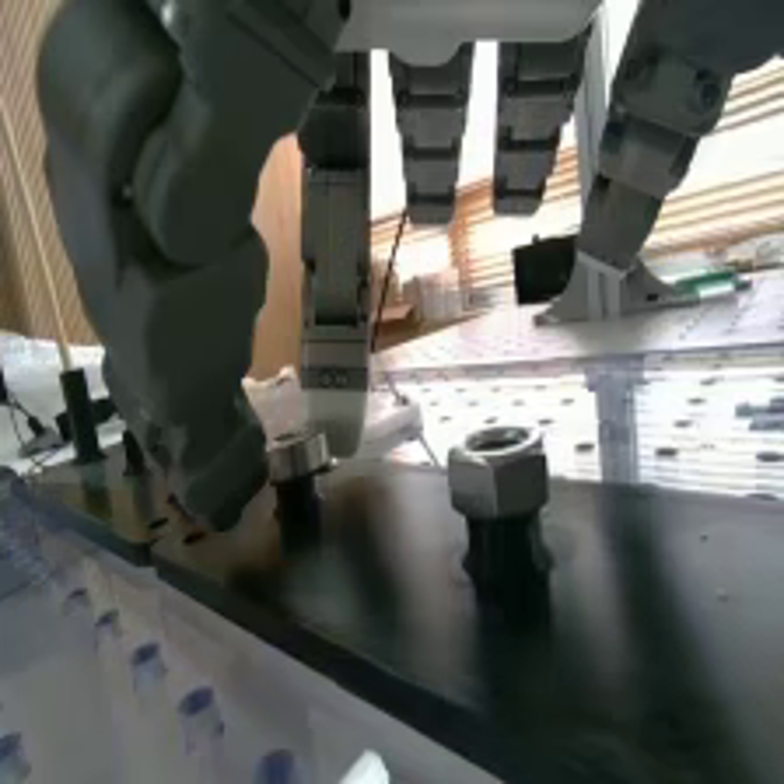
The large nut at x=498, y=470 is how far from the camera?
Roughly 0.085 m

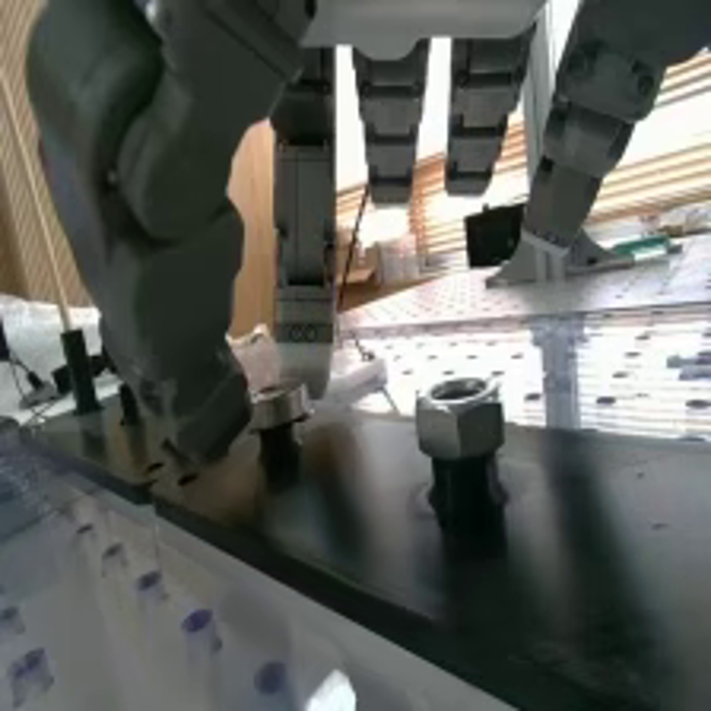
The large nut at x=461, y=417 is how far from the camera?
Roughly 0.088 m

